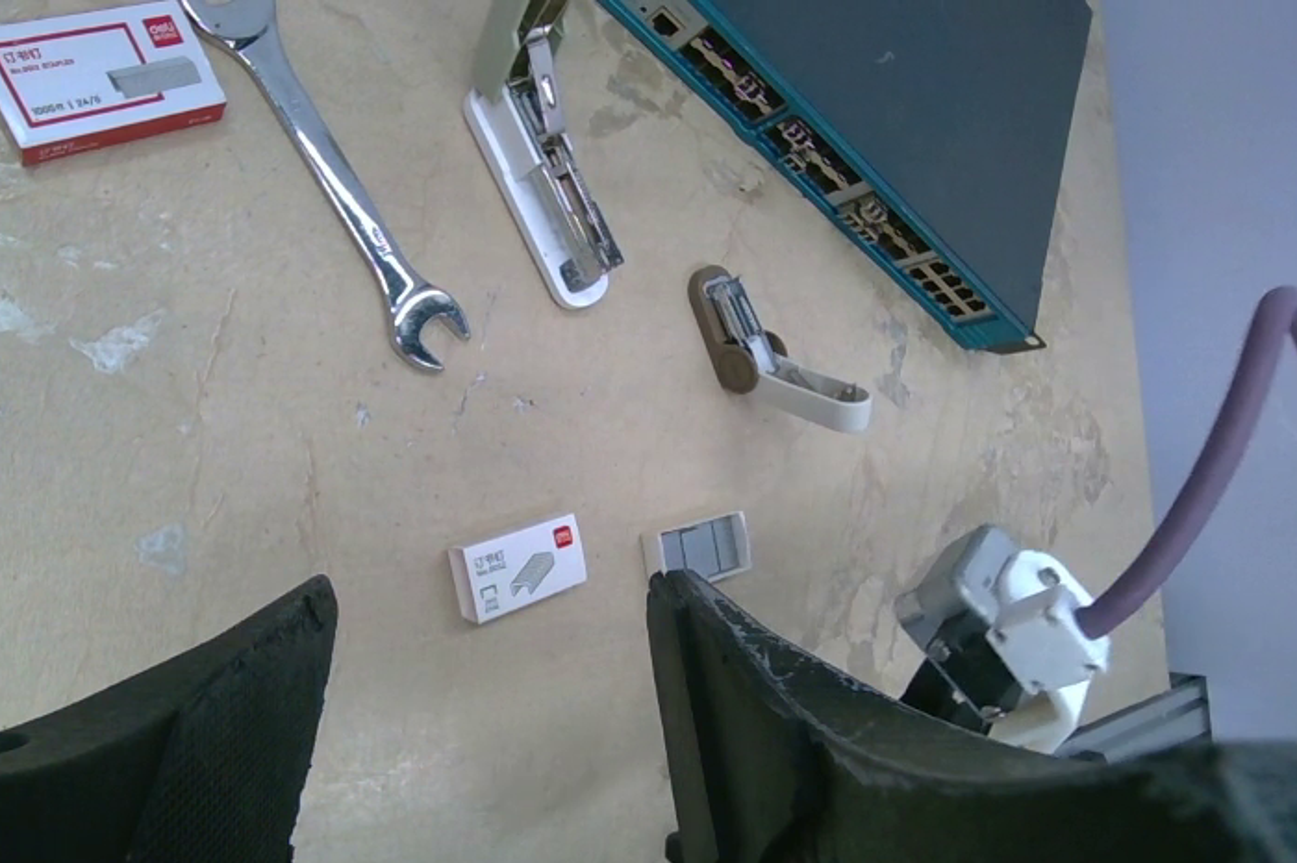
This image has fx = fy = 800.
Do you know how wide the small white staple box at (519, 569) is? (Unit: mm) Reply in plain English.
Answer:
The breadth of the small white staple box at (519, 569) is about 30 mm.
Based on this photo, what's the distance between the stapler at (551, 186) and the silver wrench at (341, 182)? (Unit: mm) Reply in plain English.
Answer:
The direct distance between the stapler and the silver wrench works out to 87 mm.
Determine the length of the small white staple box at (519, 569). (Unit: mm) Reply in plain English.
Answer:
The maximum extent of the small white staple box at (519, 569) is roughly 56 mm.
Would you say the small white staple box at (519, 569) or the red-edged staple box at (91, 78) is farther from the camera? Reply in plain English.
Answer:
Of the small white staple box at (519, 569) and the red-edged staple box at (91, 78), the more remote from the camera is the small white staple box.
